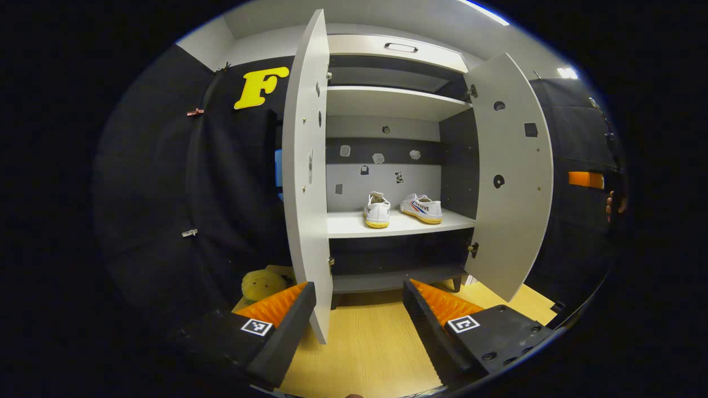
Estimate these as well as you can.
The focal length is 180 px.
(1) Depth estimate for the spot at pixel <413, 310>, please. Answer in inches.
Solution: 4.2 in
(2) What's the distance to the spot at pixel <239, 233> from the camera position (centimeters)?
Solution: 76.8 cm
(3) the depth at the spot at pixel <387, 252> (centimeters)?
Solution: 70.3 cm
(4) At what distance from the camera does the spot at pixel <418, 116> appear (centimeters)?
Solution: 65.3 cm
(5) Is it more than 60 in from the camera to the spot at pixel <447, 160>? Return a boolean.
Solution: false
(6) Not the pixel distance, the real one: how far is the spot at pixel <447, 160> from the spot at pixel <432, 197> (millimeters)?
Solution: 196 mm
